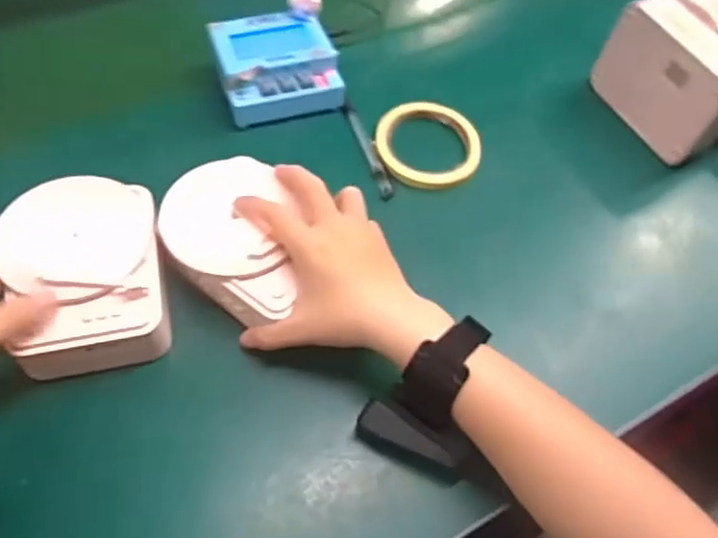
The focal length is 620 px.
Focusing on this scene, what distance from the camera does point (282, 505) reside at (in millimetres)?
488

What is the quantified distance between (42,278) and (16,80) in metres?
0.308

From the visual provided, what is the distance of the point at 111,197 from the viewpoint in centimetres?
45.6

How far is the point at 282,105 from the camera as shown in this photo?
55.4 centimetres

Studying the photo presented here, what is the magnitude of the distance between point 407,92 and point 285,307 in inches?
11.77

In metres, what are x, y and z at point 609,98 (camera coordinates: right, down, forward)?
(0.247, -0.168, 0.609)

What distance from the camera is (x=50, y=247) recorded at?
427 mm

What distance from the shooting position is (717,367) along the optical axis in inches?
18.51

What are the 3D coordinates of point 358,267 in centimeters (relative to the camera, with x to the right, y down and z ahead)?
(-0.1, -0.1, 42.0)

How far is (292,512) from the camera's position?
486 millimetres

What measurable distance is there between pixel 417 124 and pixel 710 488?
117.2 centimetres

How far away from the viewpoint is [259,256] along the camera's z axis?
43.2cm

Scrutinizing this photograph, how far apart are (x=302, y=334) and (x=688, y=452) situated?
1.215 metres

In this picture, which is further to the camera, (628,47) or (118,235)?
(628,47)

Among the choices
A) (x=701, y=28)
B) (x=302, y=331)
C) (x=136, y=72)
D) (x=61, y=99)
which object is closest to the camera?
(x=302, y=331)

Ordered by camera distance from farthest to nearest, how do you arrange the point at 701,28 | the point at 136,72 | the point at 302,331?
the point at 136,72 → the point at 701,28 → the point at 302,331

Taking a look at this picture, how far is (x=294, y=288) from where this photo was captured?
432 millimetres

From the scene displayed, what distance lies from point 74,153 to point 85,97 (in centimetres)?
6.7

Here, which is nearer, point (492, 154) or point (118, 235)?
point (118, 235)

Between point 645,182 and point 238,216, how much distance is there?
1.249 feet

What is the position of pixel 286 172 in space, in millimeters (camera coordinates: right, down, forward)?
(-54, -72, 465)

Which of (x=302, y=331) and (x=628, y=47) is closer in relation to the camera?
(x=302, y=331)

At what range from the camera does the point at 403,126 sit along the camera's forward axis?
59.4 centimetres
